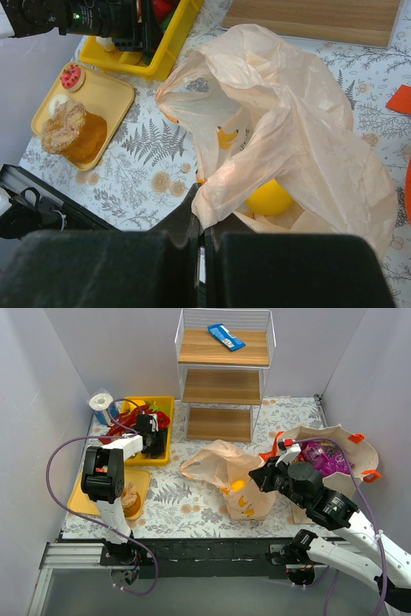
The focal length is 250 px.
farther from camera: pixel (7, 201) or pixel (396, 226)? Pixel (7, 201)
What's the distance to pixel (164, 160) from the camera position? 478 millimetres
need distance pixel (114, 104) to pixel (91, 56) 137 millimetres
